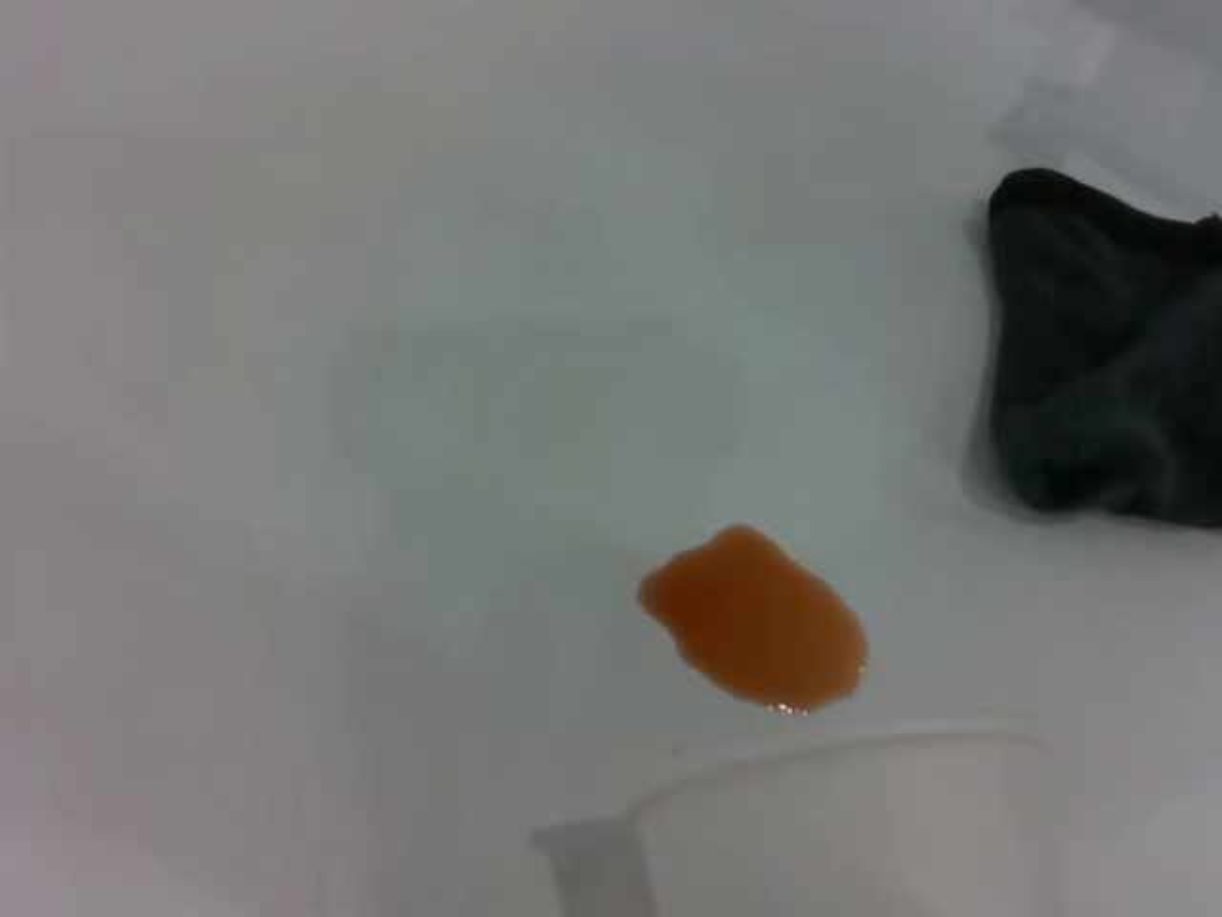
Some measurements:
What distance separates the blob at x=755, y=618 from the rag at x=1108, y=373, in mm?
Approximately 110 millimetres.
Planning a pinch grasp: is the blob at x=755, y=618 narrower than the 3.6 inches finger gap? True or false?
True.
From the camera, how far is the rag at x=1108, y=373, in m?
0.288 metres from the camera.
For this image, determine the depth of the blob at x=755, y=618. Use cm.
It's 26.0 centimetres away.
